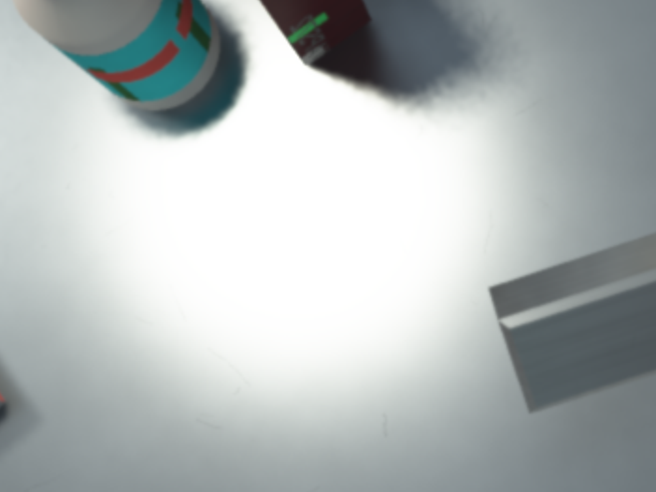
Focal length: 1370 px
Report the depth value at the point at (313, 268). [centimetres] Return JSON.
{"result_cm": 55.6}

How much distance separates the camera from the point at (47, 408), in centimetres? Return JSON.
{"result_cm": 56.6}

Not the pixel distance, the real one: how far is the point at (34, 8) from the point at (256, 27), in centimetres? Return JSON.
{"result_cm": 12.2}

If you measured from the camera, would the point at (227, 386) or the point at (34, 8) be closer? Return JSON.
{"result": "point at (34, 8)"}

In this picture, how far from the camera is the point at (539, 448), in centimetres? Return JSON.
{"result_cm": 53.0}

Can you tell how far the point at (256, 27) is from the camera, in centimetres? Return JSON.
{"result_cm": 57.5}

